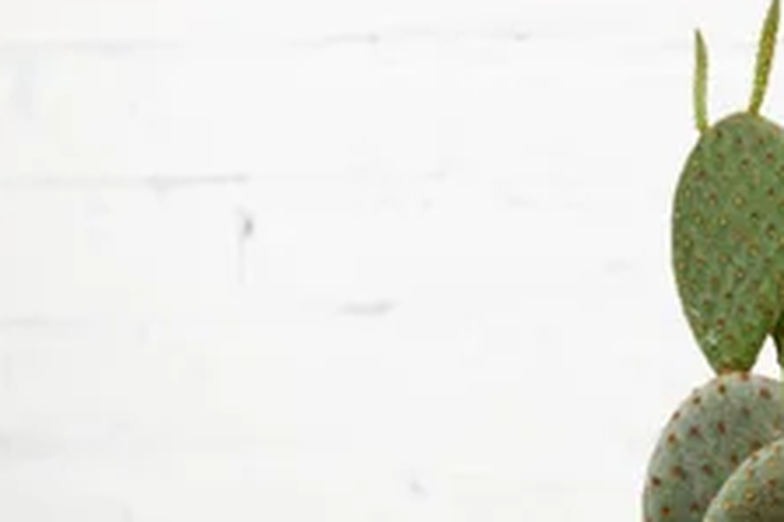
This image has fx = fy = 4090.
Give an estimate of the distance between the cactus plant at pixel (757, 425) and the cactus pad at pixel (740, 236). Answer in feet.
Answer: around 0.2 feet
Guess how far the cactus pad at pixel (740, 236) is from the lens. Answer in feet.
Answer: around 4.8 feet
How far away does the cactus plant at pixel (757, 425) sit from the point where this was shot in feet?
Answer: around 4.9 feet
Distance, the spot at (687, 464) to the spot at (719, 320) in feet?
Answer: around 0.2 feet
At what distance from the camera does the spot at (761, 278) appear in feet?
Answer: around 4.8 feet
How far does the spot at (750, 460) lie from the point of view of this shot in feet?
Answer: around 4.7 feet
